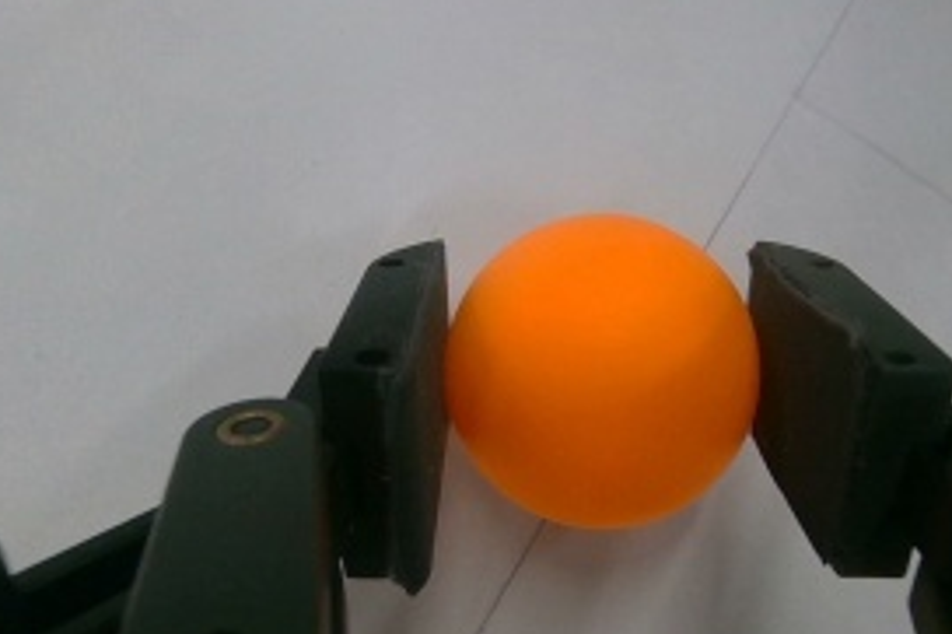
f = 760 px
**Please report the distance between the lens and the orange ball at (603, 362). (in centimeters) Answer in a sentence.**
The estimated depth of the orange ball at (603, 362) from the camera is 7.5 cm.

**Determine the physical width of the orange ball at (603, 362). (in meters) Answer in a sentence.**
The orange ball at (603, 362) is roughly 0.034 m across.

